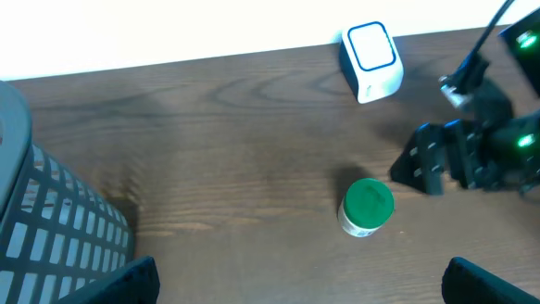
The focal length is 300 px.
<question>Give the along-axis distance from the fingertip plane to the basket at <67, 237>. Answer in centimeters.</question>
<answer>Approximately 15.8 cm</answer>
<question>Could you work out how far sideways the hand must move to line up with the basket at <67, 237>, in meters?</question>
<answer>Left: 0.224 m</answer>
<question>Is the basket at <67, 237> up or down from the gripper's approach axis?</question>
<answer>Down</answer>
